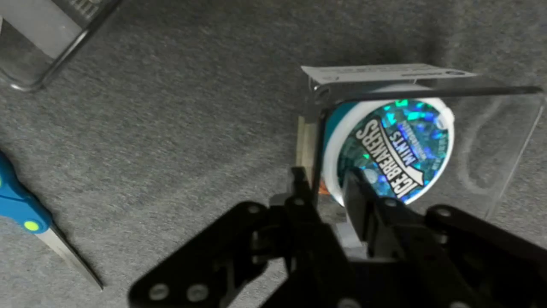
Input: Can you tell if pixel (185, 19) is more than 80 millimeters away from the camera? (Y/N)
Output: Y.
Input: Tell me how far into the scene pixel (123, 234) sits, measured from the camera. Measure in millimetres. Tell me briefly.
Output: That's 263 millimeters.
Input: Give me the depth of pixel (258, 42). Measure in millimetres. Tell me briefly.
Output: 187 millimeters from the camera.
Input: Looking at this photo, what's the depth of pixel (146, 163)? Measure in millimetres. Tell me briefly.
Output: Around 228 millimeters.
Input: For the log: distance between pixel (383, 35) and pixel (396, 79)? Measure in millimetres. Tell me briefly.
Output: About 45 millimeters apart.
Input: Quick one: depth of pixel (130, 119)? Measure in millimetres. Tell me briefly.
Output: It's 210 millimeters away.
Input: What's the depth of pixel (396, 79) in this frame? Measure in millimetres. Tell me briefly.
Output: Approximately 159 millimeters.
